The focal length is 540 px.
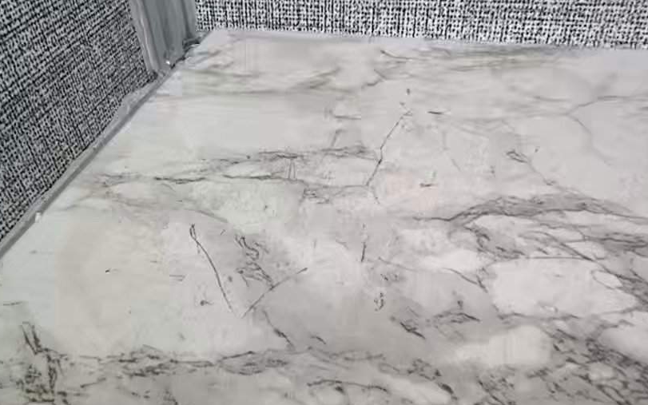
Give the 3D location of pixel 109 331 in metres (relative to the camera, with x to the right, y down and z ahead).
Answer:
(-0.093, 0.053, 0.226)

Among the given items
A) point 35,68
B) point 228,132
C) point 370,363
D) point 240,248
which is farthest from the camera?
point 35,68

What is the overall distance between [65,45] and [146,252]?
22.3 centimetres

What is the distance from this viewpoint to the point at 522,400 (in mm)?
195

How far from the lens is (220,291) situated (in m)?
0.242

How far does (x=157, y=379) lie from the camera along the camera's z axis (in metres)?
0.207

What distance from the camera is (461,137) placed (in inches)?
13.03

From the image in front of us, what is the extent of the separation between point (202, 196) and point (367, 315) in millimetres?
118

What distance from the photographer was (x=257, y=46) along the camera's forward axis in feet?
1.447

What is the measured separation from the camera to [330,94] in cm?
37.6

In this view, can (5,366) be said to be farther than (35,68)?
No

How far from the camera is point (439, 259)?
0.253 metres

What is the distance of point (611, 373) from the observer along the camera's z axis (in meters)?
0.203

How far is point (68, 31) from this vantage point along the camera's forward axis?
0.409 meters

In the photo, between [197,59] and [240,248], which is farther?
[197,59]

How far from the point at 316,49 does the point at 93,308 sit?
10.61 inches

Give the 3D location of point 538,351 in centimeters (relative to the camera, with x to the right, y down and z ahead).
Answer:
(8.4, 5.6, 21.2)

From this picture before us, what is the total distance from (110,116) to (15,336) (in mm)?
275

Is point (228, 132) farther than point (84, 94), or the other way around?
point (84, 94)

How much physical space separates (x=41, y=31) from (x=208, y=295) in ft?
0.841

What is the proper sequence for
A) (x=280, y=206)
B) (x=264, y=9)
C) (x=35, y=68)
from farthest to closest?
(x=264, y=9) → (x=35, y=68) → (x=280, y=206)

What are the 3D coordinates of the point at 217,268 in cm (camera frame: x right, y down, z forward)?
(-5.1, 3.0, 25.3)

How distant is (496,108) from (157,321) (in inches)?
9.66
